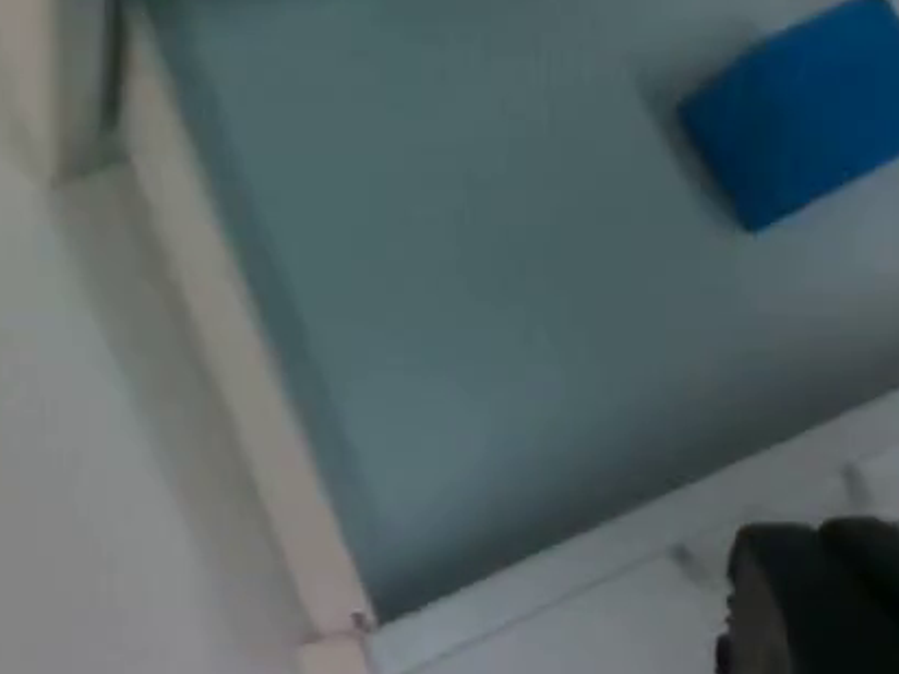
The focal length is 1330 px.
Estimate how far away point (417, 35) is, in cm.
45.8
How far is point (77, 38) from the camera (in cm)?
34.5
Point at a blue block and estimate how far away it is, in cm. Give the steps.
Location: (819, 105)
Endpoints: (775, 36), (852, 180)
Size in pixels = sqrt((852 - 775)**2 + (180 - 36)**2) = 163 px
Physical size ~ 5.1 cm
Depth = focal length * physical size / size in pixels = 1330 * 5.1 / 163 = 41.6 cm
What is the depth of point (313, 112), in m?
0.442
